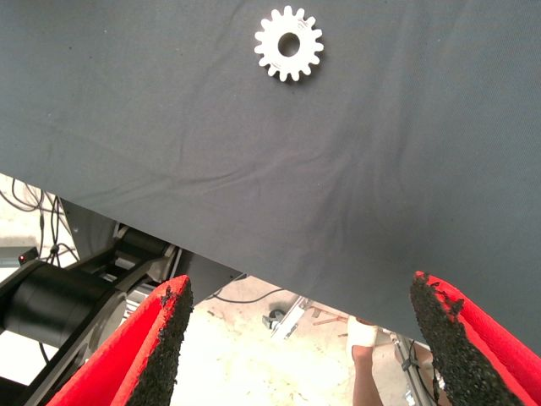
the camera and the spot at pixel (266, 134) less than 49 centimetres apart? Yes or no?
yes
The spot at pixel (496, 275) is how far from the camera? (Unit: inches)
12.6
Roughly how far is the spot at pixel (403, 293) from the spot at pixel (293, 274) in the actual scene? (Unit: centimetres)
11.4
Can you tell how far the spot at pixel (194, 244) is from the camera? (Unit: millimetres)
331
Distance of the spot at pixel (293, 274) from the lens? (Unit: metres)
0.333
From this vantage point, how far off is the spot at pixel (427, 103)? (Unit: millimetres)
275
